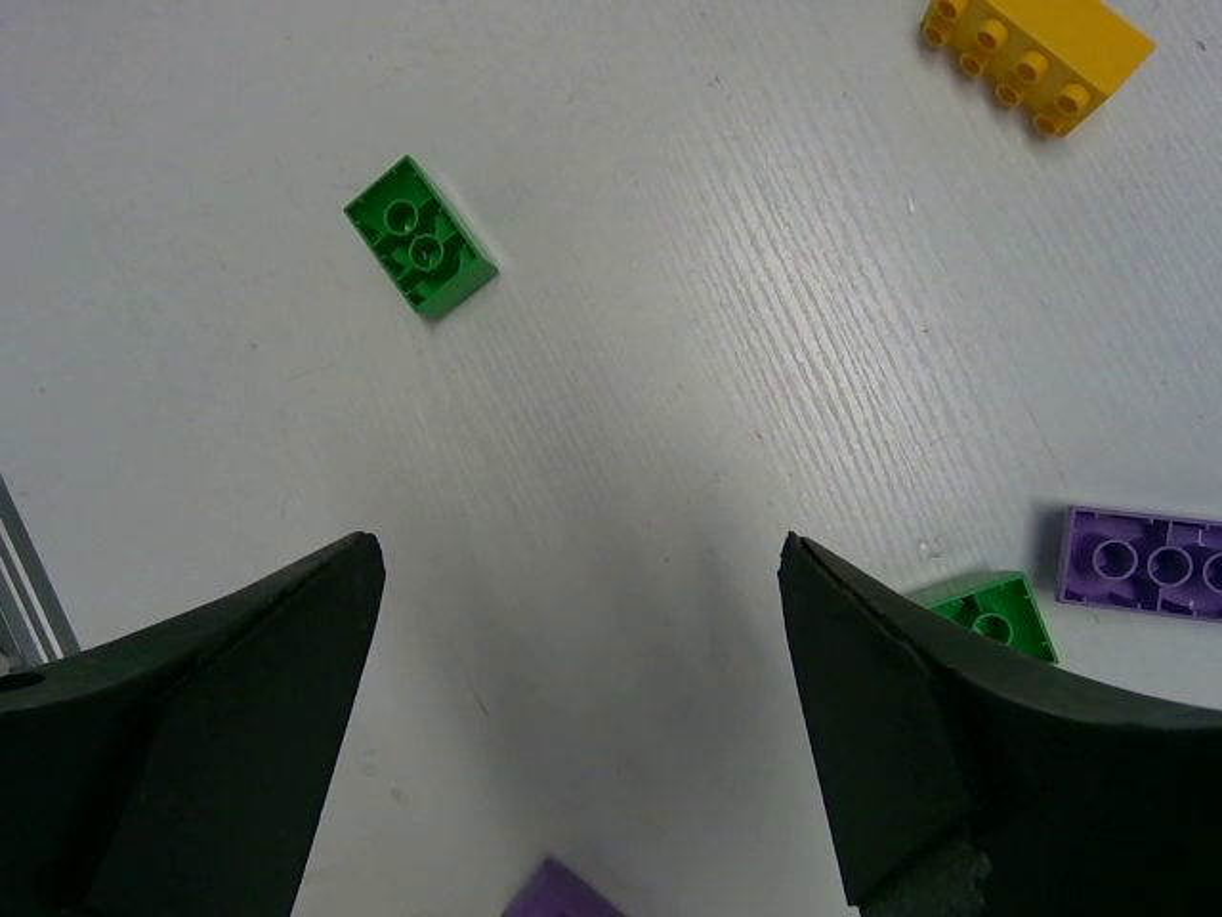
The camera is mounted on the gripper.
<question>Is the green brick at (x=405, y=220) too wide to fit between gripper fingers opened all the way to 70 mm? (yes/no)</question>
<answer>no</answer>
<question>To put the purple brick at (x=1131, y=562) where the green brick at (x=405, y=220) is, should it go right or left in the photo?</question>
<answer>left</answer>
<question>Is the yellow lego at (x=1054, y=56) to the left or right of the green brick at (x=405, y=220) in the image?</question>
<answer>right</answer>
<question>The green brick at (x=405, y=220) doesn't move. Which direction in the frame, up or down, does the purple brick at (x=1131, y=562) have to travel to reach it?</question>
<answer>up</answer>
